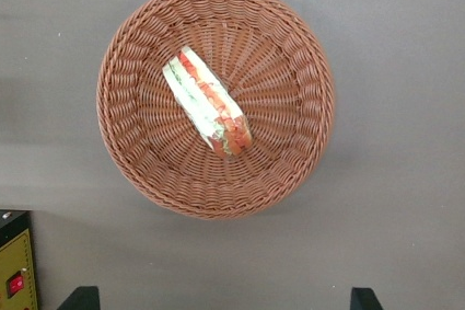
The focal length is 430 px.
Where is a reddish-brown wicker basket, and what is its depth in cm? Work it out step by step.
Position in the image: (142, 169)
Opposite edges: (96, 100), (334, 100)
Apparent span = 334 - 96 = 238 px
Actual span ≈ 29.3 cm
Distance = focal length × actual span / apparent span = 430 × 29.3 / 238 = 52.9 cm
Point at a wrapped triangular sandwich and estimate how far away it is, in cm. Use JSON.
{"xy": [205, 101], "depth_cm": 47.5}
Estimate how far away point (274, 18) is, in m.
0.513
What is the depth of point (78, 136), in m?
0.589
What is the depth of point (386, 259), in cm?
62.8
